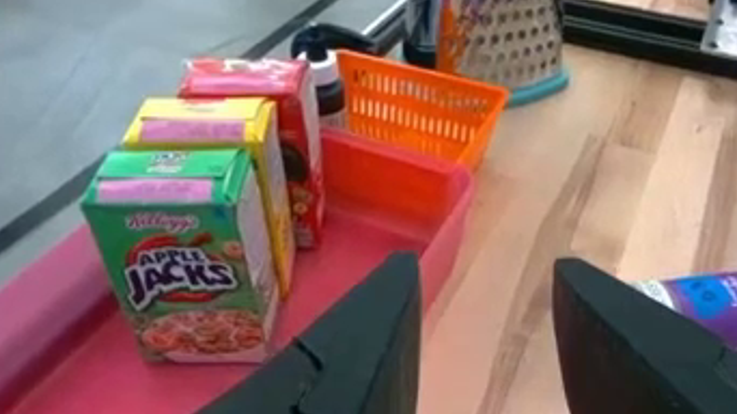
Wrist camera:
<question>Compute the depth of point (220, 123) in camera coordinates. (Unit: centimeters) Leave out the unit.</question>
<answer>36.9</answer>
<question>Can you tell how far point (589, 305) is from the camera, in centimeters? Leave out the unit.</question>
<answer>8.7</answer>
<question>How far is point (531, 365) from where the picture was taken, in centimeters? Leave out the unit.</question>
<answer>40.1</answer>
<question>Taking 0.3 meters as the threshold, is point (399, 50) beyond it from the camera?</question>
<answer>Yes.</answer>
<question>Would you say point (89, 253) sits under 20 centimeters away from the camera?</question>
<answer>No.</answer>
